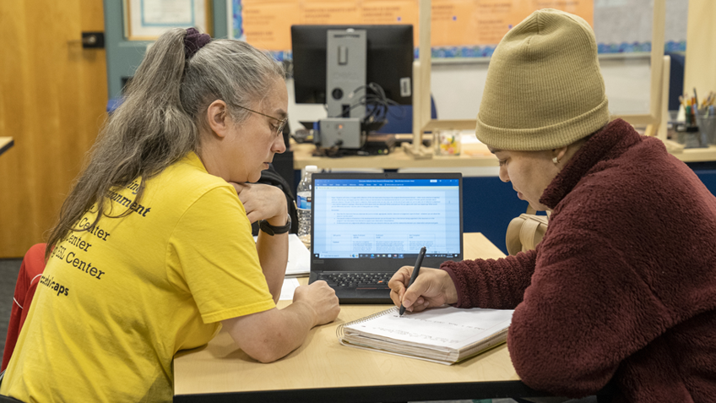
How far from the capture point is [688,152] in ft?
9.23

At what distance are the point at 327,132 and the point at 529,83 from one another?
1.95 m

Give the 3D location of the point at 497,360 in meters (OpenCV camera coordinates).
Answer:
(0.23, 0.26, 1.02)

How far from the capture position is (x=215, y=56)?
1.11 metres

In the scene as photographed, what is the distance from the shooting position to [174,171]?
1031 millimetres

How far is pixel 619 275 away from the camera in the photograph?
842 millimetres

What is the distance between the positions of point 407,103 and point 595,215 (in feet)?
7.43

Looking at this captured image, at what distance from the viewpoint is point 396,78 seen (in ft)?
9.91

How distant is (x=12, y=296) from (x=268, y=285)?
8.68 ft

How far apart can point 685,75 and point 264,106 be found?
3268 millimetres

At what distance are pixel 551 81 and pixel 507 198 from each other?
181 centimetres

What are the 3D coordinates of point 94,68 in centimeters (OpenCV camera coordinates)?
(-164, -83, 384)

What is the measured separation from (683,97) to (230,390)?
304 centimetres

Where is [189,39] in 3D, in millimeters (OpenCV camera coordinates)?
(-311, -299, 1138)

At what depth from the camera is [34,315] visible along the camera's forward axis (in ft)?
3.46

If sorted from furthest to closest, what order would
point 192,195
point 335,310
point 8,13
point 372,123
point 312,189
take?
point 8,13 → point 372,123 → point 312,189 → point 335,310 → point 192,195

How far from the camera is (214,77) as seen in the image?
1.09 m

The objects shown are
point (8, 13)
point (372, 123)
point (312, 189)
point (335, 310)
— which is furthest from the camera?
point (8, 13)

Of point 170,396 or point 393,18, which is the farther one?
point 393,18

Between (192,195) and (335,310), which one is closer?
(192,195)

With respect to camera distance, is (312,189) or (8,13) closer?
(312,189)

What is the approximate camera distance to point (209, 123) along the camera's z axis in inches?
43.0

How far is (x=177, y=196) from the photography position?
0.98 meters
